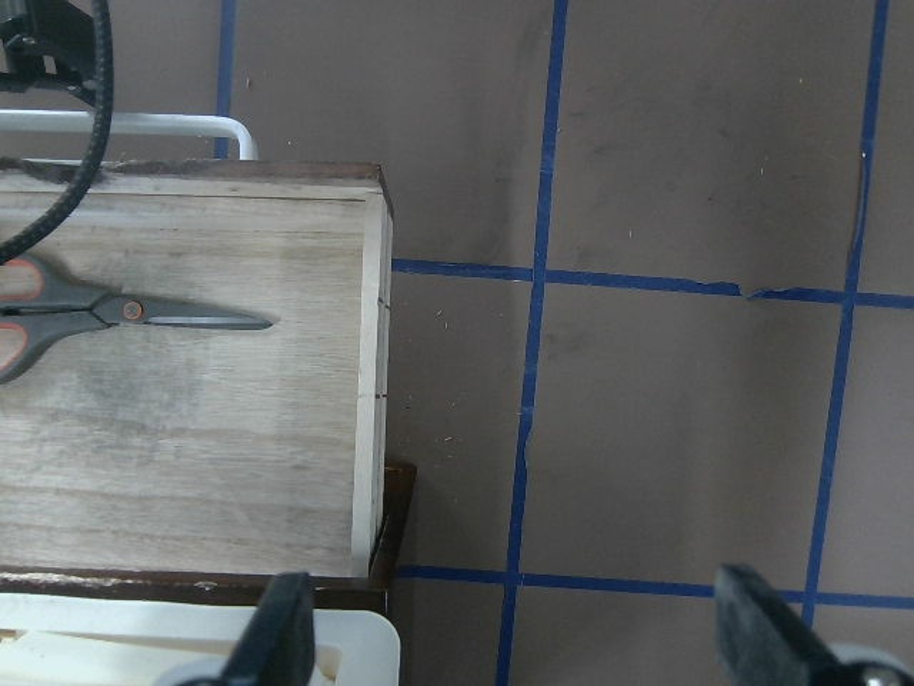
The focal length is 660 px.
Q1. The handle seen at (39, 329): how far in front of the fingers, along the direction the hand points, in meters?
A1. Approximately 0.228 m

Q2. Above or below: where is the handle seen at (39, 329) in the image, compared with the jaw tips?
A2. Above

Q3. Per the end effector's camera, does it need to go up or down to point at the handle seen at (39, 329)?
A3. Up

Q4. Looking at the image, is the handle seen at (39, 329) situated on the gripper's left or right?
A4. Left

